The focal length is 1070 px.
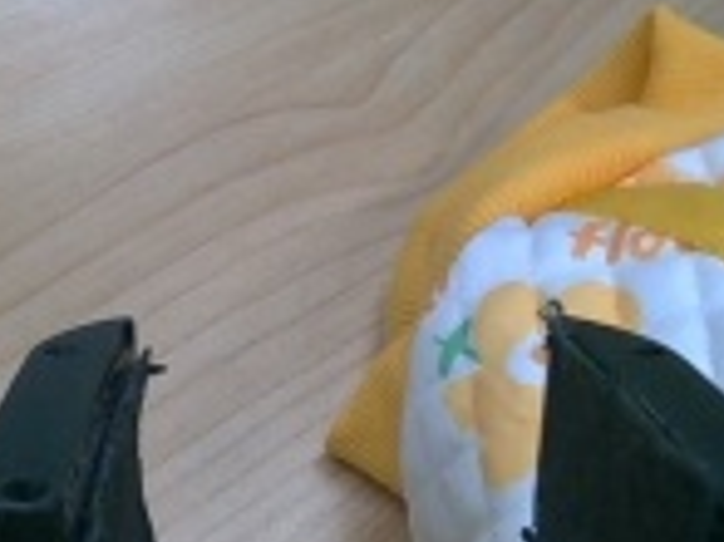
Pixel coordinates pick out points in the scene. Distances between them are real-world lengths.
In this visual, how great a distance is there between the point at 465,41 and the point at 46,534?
0.23 m

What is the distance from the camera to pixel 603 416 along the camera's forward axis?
8.7 centimetres

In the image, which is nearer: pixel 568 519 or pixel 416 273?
pixel 568 519

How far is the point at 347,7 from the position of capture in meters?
0.28

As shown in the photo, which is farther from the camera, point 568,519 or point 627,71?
point 627,71

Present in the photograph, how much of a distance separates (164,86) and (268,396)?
86mm

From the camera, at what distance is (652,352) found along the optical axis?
92mm

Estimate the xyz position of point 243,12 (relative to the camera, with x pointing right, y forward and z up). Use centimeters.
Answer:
(-3.0, 26.9, 6.4)

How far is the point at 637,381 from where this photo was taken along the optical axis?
0.09 meters

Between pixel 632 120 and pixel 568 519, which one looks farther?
pixel 632 120

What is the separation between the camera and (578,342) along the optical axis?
0.307 ft

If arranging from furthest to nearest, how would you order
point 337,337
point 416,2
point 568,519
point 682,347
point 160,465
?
point 416,2, point 337,337, point 160,465, point 682,347, point 568,519

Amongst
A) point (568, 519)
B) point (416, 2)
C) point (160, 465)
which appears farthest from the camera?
point (416, 2)

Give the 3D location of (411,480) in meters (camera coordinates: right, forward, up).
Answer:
(0.007, 0.162, -0.032)

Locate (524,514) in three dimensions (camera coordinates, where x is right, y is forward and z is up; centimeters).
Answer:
(2.1, 14.0, -3.2)

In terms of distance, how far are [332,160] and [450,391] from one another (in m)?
0.10

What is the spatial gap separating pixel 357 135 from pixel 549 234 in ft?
0.31

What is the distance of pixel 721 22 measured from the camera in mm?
298

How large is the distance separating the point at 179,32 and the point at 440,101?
0.213 ft

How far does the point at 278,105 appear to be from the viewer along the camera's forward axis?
0.25 m

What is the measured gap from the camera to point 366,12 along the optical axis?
0.910 ft

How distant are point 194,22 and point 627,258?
14.4 cm

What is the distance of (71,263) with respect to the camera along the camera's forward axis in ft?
0.70
